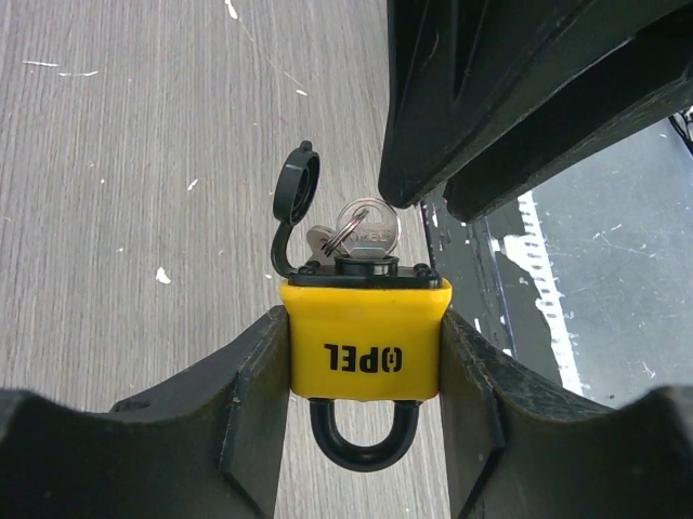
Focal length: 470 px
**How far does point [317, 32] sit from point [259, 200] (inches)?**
around 7.1 in

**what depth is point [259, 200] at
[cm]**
around 32.3 cm

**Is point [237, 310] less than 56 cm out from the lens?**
yes

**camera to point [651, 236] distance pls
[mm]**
around 500 mm

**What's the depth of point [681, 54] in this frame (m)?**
around 0.095 m

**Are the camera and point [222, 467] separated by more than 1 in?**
yes

